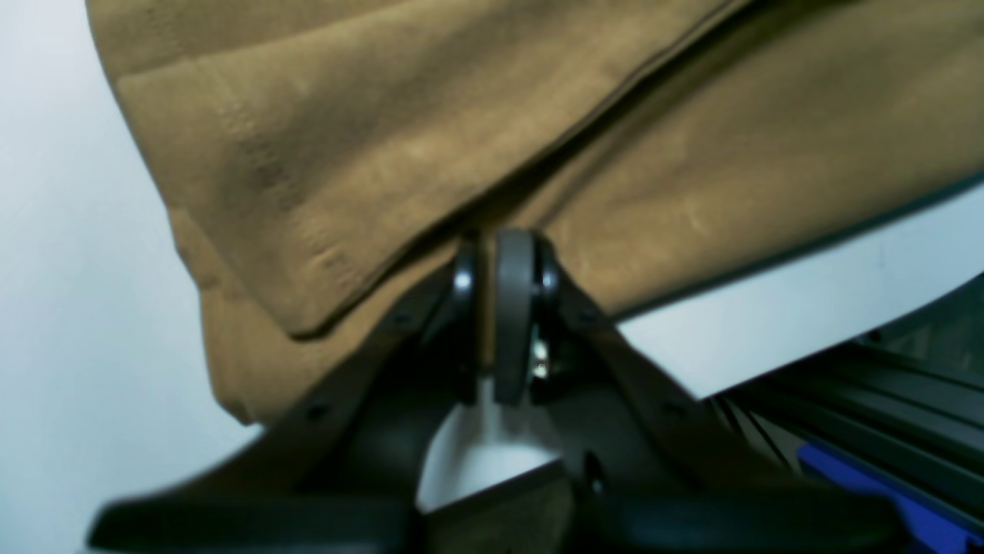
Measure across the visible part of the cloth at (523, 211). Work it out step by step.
Actual size ≈ 21.5 cm
Opposite edges: (167, 211), (885, 211)
Size in pixels = 885 - 167 = 718 px
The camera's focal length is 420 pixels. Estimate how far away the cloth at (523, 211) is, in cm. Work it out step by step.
Depth = focal length * actual size / size in pixels = 420 * 21.5 / 718 = 12.6 cm
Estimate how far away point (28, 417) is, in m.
0.115
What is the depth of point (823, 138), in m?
0.127
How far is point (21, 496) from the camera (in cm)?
11.7
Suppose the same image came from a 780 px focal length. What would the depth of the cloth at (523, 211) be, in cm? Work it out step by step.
Depth = focal length * actual size / size in pixels = 780 * 21.5 / 718 = 23.4 cm
